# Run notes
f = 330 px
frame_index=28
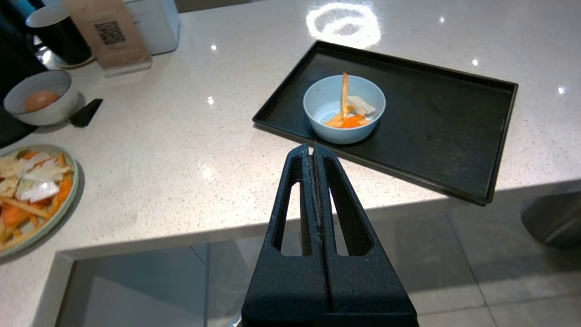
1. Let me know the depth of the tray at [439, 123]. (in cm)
51.9 centimeters
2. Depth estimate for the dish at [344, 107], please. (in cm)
51.4 centimeters
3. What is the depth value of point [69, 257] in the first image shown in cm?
45.7 centimeters
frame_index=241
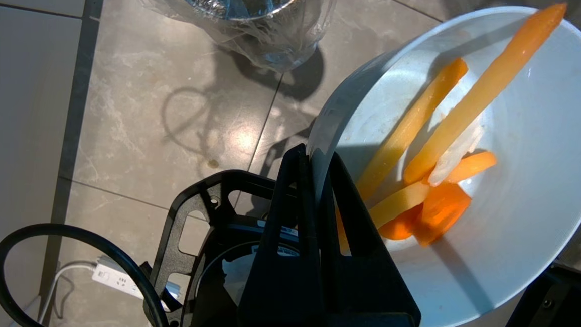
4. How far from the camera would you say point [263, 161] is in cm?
74.3 centimeters
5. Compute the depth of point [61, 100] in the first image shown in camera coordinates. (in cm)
54.3 centimeters
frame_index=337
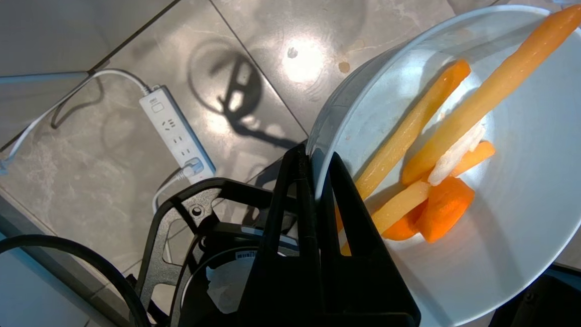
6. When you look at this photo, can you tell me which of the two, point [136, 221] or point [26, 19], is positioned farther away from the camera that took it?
point [136, 221]
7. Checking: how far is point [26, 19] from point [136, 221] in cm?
51.8 centimeters
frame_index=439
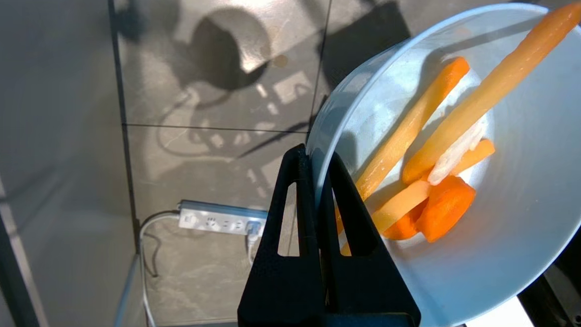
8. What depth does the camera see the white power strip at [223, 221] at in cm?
74.2 centimeters
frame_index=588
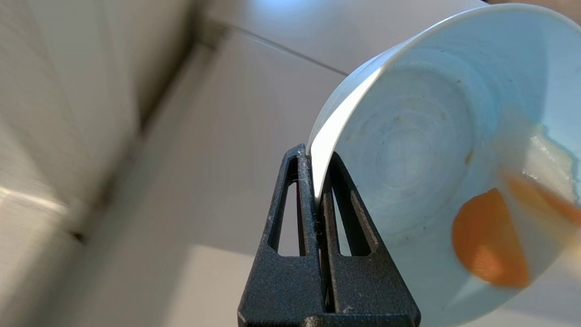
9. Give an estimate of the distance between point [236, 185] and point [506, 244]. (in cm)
19.6 centimeters
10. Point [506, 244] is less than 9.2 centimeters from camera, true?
no
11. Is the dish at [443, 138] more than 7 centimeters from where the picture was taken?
yes
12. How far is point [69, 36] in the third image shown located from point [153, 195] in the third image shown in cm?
39.7 centimeters
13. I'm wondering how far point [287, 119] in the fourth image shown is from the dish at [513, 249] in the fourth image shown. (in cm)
57.4 centimeters
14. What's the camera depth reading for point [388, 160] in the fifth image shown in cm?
17.0 centimeters
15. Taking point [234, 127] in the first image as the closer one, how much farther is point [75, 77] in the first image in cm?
12.6 centimeters
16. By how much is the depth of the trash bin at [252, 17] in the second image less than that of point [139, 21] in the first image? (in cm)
24.0 centimeters
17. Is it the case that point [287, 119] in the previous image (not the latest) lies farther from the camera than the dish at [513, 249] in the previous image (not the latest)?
yes
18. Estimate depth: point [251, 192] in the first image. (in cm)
46.8 centimeters
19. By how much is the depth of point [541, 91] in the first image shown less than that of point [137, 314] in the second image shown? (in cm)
30.4 centimeters
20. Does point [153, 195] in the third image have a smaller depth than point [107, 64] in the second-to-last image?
no
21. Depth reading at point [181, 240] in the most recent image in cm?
24.5 centimeters
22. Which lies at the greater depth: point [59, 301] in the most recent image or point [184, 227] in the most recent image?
point [184, 227] in the most recent image
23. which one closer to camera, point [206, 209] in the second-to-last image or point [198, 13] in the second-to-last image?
point [198, 13] in the second-to-last image
